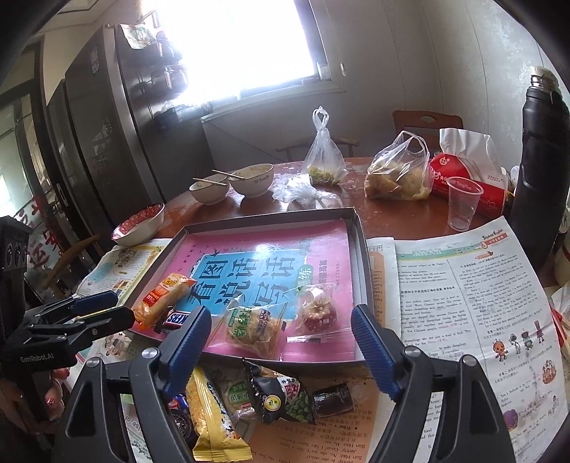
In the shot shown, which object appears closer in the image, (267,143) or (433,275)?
(433,275)

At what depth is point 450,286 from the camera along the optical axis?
0.202 meters

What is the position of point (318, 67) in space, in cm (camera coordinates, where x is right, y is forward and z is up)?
(20.7, 93.7, 106.1)

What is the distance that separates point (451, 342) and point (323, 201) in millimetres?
276

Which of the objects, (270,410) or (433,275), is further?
(433,275)

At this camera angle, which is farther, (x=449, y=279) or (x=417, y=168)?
(x=417, y=168)

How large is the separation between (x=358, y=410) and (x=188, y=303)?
0.233 meters

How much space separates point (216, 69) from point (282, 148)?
735mm

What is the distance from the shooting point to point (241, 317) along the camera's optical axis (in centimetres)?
19.0

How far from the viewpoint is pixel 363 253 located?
236 mm

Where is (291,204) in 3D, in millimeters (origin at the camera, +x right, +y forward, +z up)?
(19, 446, 91)

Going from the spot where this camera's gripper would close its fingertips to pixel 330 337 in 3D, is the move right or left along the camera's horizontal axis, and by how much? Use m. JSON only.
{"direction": "right", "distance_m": 0.040}

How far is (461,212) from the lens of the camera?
0.257 m

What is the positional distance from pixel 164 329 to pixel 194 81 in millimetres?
1408

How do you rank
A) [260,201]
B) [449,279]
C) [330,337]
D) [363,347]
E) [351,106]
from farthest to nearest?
[351,106]
[260,201]
[449,279]
[330,337]
[363,347]

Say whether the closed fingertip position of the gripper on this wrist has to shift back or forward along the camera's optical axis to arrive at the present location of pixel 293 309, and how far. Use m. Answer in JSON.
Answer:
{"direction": "forward", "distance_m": 0.095}

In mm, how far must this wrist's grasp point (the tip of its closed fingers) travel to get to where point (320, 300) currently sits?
62

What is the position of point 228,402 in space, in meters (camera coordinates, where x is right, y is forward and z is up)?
(-0.044, 0.141, -0.124)

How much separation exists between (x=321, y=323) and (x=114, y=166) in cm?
114.0

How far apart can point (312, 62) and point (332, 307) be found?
1393 mm

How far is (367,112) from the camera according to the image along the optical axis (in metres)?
1.014

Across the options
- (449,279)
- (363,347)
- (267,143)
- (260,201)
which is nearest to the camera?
(363,347)

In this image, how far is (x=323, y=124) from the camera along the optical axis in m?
0.423

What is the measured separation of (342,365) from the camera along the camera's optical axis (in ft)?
0.467

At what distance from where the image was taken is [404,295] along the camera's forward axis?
21.5 cm

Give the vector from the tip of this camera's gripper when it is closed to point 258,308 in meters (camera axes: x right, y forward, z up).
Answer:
(-0.024, 0.068, -0.019)

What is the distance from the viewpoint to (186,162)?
1.079 meters
